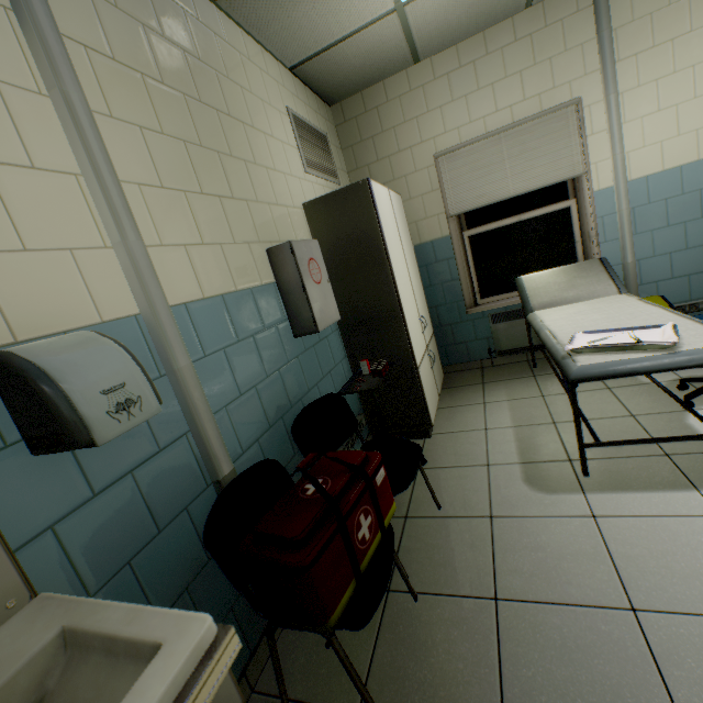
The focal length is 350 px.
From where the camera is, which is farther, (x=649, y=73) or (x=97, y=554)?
(x=649, y=73)

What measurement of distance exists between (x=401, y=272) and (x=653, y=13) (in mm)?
3011

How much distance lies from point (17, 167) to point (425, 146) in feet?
11.9

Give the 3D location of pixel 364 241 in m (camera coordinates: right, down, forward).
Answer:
(0.10, -0.84, 2.67)

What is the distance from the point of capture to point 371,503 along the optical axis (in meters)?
1.36

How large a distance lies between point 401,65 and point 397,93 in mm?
249

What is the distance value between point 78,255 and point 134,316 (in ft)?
0.84

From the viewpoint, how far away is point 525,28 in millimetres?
3209

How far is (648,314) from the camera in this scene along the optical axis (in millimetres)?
2283

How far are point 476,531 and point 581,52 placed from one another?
161 inches

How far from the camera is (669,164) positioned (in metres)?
3.18

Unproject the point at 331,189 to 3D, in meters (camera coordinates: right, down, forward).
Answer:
(-0.20, -1.60, 3.48)

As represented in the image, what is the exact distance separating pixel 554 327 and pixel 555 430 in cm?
76

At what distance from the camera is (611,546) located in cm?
163

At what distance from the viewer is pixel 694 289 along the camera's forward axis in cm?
339

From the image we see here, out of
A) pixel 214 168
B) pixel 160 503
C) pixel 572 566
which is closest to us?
pixel 160 503

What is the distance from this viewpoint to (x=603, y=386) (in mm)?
3031

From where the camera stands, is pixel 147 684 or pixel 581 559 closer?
pixel 147 684

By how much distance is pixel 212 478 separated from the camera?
58.5 inches

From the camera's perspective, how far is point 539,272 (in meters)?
3.52

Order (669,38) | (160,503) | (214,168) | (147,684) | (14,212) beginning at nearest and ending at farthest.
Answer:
(147,684), (14,212), (160,503), (214,168), (669,38)

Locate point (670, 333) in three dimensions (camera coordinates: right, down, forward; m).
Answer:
(1.63, -0.09, 1.79)

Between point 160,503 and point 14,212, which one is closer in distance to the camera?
point 14,212
